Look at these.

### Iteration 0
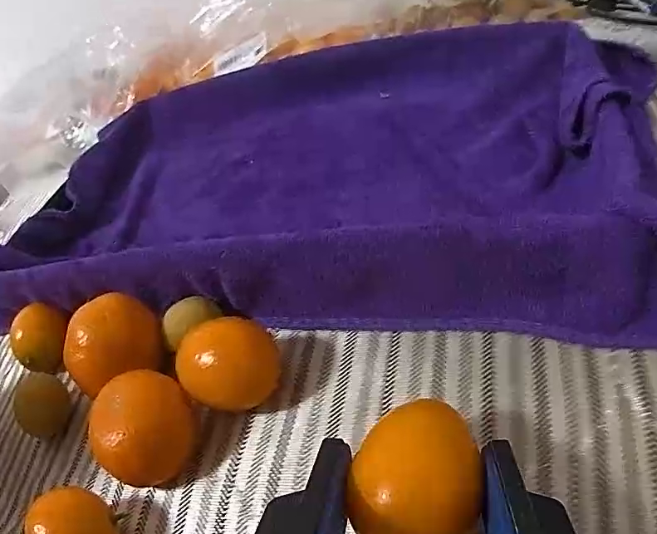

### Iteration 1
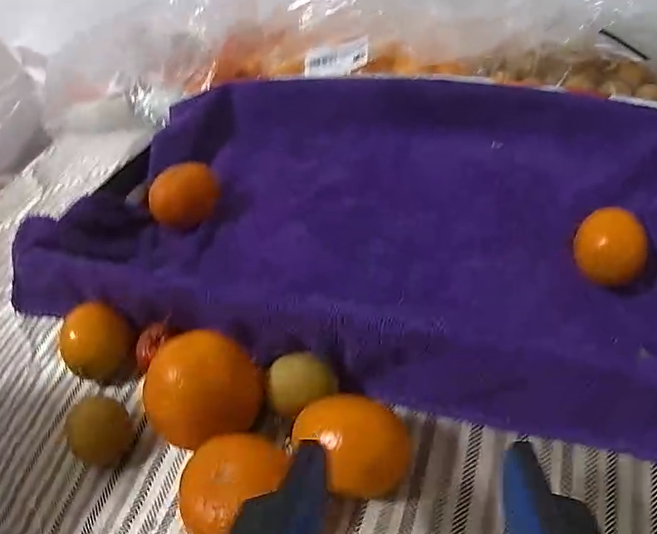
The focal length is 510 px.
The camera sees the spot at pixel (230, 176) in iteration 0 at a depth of 12 inches.
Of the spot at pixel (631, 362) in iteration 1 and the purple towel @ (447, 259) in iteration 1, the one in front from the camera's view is the spot at pixel (631, 362) in iteration 1.
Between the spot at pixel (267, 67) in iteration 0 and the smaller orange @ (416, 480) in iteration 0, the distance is 13 inches.
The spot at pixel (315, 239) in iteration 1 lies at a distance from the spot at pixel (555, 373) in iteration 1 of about 6 inches.
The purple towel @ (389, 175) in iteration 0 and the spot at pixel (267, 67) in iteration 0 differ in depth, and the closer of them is the purple towel @ (389, 175) in iteration 0.
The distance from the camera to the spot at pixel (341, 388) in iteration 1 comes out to 7 inches.
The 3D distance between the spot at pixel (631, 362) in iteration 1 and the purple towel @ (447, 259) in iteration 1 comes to 4 inches.
